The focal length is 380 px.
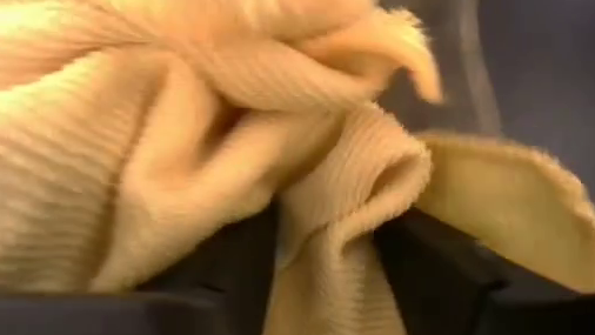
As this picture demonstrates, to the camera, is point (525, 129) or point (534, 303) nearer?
point (534, 303)

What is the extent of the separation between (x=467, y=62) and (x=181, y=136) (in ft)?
0.439

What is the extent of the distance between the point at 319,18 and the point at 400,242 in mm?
54

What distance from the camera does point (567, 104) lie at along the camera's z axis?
0.178 metres

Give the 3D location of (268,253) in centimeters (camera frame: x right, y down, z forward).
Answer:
(-0.7, 2.0, 8.9)

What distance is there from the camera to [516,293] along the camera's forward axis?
58mm

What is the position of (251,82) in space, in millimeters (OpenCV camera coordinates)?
(-10, -18, 81)

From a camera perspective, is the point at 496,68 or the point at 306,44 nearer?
the point at 306,44

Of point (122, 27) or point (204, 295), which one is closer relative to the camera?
point (204, 295)

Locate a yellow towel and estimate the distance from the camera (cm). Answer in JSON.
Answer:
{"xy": [148, 140], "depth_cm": 7.7}

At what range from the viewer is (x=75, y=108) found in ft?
0.236

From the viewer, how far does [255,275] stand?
0.255 ft

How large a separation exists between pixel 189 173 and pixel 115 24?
1.36 inches

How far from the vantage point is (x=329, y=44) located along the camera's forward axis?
8.6cm

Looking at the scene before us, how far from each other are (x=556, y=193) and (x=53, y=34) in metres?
0.110

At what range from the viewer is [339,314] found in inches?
3.69

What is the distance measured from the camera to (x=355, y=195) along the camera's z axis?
0.086m

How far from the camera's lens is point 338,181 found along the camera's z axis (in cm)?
8.7
